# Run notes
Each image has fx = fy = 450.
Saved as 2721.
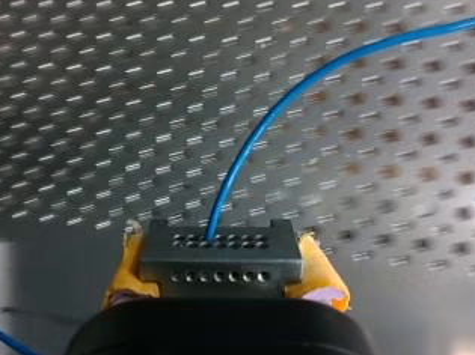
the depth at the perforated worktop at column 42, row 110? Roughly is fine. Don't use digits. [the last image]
two hundred ninety-one millimetres
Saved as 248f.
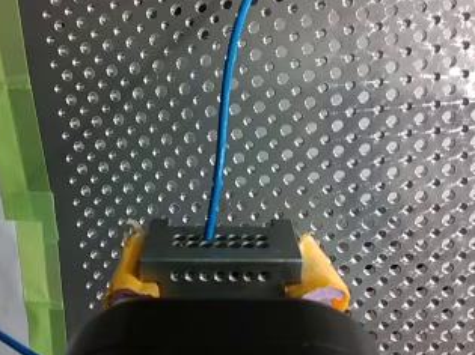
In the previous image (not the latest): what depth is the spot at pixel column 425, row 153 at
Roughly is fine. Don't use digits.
two hundred fifty-seven millimetres
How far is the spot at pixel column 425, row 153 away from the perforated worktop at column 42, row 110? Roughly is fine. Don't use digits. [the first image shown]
two hundred thirty-four millimetres
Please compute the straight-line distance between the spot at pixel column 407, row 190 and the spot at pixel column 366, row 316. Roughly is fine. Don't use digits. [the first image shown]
seventy-six millimetres
